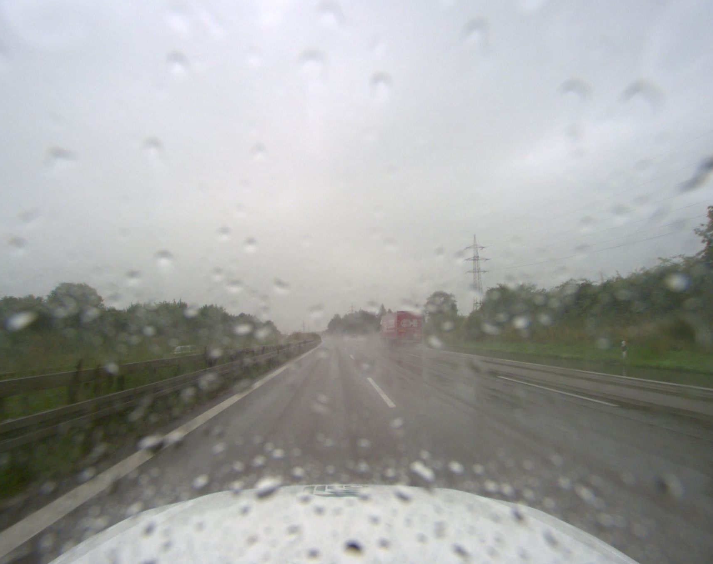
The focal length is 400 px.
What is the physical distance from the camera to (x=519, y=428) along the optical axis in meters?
6.42

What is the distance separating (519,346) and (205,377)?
3069 cm

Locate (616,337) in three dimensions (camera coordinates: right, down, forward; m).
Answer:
(15.22, 3.36, 24.79)

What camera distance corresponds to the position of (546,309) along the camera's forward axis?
39.9m

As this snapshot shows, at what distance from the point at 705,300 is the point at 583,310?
941 centimetres

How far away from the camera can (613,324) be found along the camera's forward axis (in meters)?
27.4

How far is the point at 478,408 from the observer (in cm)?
813

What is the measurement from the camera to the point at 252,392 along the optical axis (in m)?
11.1

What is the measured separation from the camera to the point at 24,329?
36.2 m

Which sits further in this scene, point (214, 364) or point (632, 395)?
point (214, 364)

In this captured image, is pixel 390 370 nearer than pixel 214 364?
No

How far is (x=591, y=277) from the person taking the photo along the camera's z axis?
36.4m

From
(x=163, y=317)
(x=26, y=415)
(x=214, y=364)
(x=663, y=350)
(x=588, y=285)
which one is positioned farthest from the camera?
(x=163, y=317)

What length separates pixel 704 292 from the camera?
24.0 meters

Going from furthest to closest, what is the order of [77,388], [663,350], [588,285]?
[588,285] → [663,350] → [77,388]

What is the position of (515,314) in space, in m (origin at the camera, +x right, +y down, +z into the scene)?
(17.06, 3.79, 45.23)

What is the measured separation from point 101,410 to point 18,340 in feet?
125

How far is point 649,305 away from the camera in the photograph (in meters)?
25.7

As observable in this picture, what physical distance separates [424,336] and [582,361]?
809 inches

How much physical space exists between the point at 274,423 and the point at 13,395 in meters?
3.76

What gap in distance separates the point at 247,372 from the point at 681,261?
1063 inches

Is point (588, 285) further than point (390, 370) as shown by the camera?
No

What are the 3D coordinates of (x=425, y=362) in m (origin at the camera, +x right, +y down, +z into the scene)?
(6.93, 8.41, 42.01)
